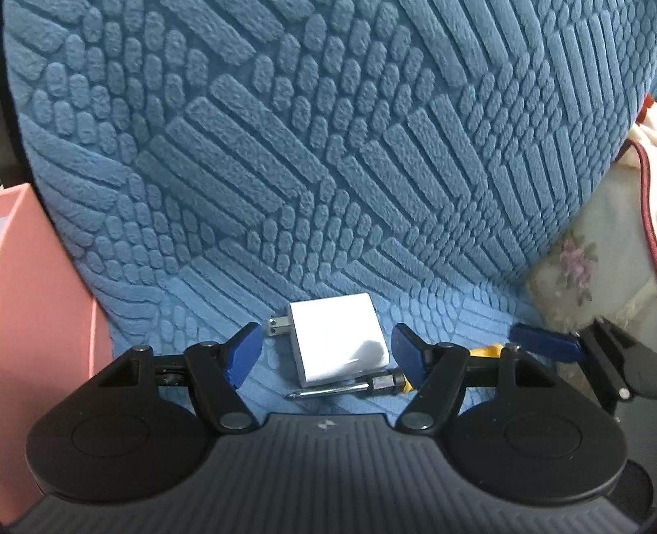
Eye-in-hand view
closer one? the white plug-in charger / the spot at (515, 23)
the spot at (515, 23)

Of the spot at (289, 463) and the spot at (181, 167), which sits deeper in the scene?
the spot at (181, 167)

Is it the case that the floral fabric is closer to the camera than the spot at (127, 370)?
no

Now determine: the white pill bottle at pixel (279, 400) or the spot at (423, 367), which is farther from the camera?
white pill bottle not visible

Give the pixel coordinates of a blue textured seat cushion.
(328, 164)

